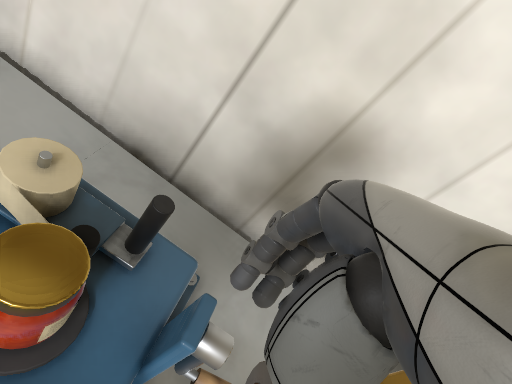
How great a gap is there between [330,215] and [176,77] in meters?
0.41

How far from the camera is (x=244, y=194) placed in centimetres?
54.8

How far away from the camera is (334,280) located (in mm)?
84

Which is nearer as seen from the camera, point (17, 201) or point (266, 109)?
point (17, 201)

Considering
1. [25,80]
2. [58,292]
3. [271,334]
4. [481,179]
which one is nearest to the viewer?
[271,334]

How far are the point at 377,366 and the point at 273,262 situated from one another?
0.384ft

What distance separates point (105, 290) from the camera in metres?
0.31

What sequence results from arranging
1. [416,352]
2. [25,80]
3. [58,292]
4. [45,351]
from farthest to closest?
[25,80], [45,351], [58,292], [416,352]

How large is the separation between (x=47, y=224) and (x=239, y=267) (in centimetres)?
14.1

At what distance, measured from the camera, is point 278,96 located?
43.7 cm

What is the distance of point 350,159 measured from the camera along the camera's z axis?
45.8 cm

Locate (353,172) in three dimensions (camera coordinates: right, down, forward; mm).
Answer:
(140, -28, 468)

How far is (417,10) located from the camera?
0.34m

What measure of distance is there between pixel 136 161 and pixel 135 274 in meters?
0.24

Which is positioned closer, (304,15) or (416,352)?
(416,352)

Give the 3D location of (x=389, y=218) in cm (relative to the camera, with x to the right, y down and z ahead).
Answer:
(3.6, 0.7, 8.8)

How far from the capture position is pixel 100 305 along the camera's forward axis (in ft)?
0.98

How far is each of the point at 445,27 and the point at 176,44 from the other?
0.32 metres

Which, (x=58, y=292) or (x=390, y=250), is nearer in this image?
(x=390, y=250)

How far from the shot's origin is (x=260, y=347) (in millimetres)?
450

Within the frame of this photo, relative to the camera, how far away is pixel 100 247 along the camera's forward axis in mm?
324

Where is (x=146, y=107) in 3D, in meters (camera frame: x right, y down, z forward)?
(-0.170, -0.132, 0.506)

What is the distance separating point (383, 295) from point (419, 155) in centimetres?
40.5
